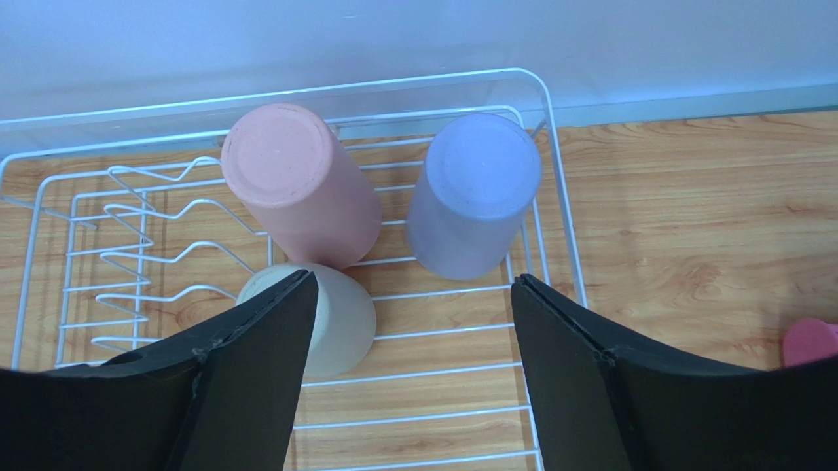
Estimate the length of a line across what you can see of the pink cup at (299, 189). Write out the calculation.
Actual size: about 6.2 cm
Endpoints: (260, 223), (346, 150)
Apparent size = sqrt((346 - 260)^2 + (223 - 150)^2) = 113 px
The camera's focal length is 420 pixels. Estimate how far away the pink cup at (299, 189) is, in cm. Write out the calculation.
Distance = focal length * actual size / apparent size = 420 * 6.2 / 113 = 23.0 cm
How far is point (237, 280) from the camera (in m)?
0.358
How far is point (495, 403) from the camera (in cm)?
32.4
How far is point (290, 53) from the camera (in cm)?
30.2
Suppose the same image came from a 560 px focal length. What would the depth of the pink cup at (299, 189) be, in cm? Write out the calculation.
Distance = focal length * actual size / apparent size = 560 * 6.2 / 113 = 30.7 cm
